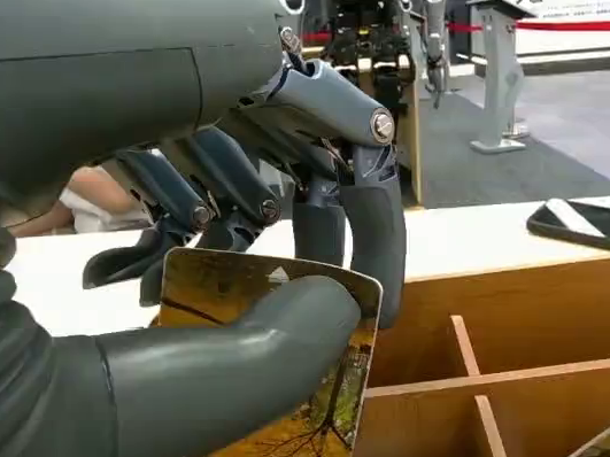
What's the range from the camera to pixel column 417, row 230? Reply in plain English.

Approximately 0.56m.

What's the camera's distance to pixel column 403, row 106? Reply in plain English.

2.42m or so.

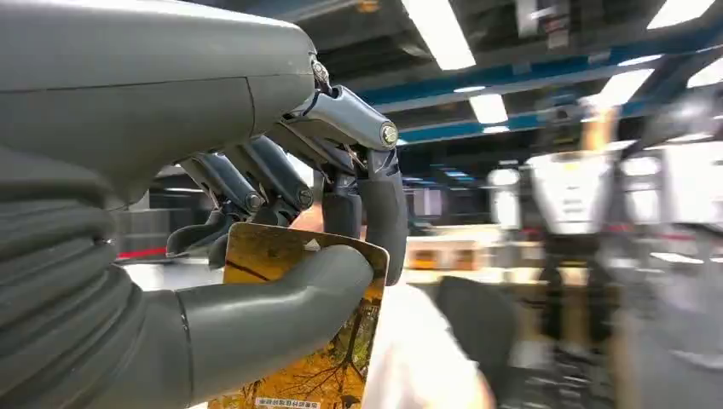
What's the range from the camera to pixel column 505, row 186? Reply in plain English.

Approximately 1.99m.

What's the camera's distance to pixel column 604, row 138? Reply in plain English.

1.76m or so.

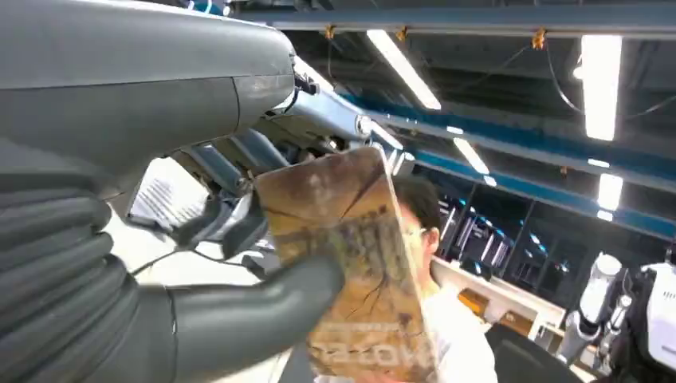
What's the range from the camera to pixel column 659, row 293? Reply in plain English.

Approximately 1.46m.

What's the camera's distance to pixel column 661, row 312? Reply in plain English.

1.44m or so.

